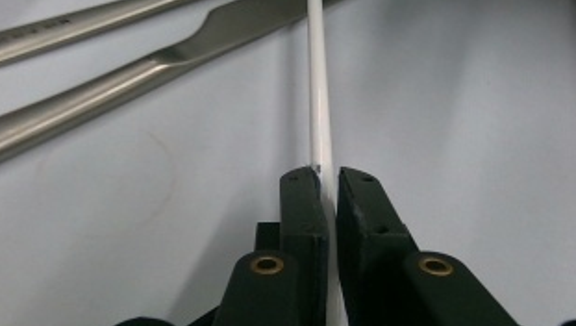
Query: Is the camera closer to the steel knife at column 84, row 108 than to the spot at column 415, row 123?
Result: yes
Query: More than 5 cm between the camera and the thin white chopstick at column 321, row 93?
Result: yes
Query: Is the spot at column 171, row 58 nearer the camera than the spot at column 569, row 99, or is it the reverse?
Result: the spot at column 171, row 58
